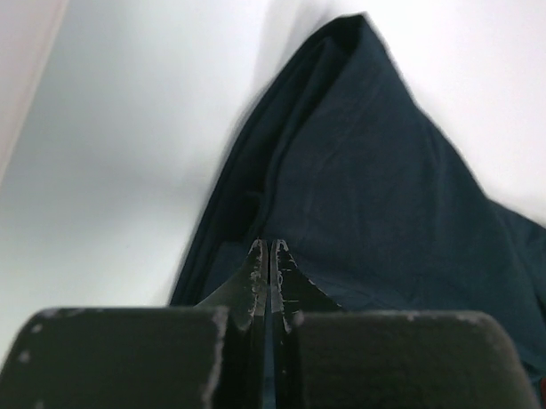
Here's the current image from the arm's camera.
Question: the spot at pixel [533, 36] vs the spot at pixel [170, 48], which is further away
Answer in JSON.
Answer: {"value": "spot at pixel [533, 36]"}

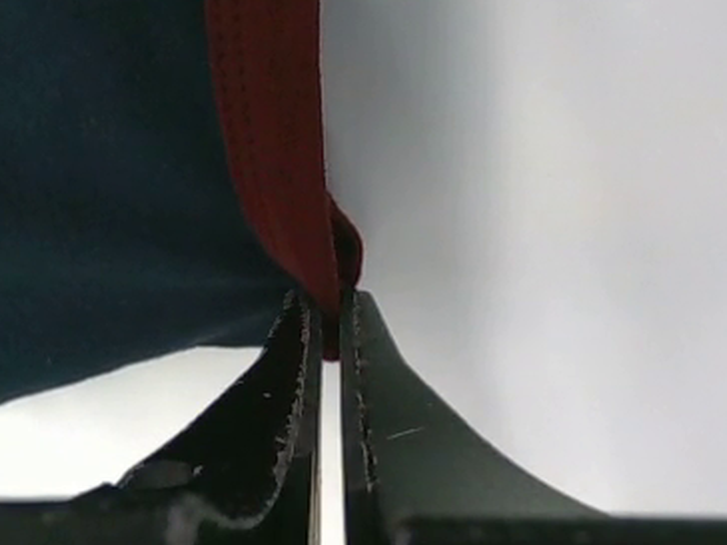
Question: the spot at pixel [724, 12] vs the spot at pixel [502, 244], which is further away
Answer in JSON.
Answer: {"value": "spot at pixel [502, 244]"}

